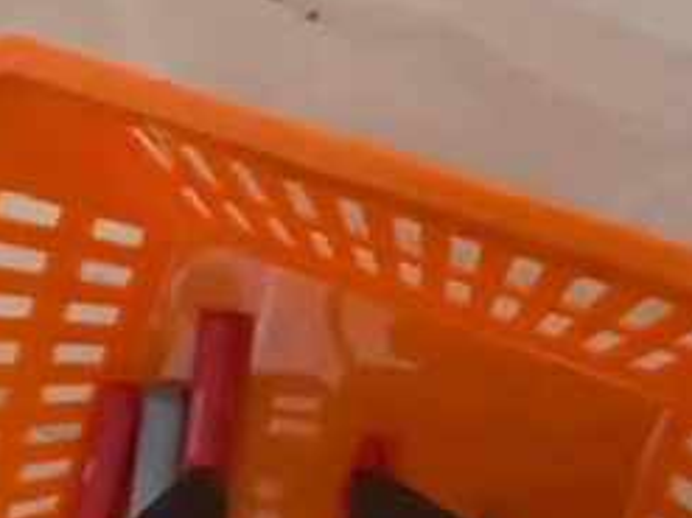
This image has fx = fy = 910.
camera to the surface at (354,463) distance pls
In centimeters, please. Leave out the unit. 14.9
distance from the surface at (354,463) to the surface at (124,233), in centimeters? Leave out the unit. 5.4
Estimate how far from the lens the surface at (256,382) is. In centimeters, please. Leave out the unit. 15.4
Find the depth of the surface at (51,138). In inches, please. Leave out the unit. 4.6
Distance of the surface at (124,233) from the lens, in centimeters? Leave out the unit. 14.7
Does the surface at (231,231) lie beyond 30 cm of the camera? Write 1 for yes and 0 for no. 0
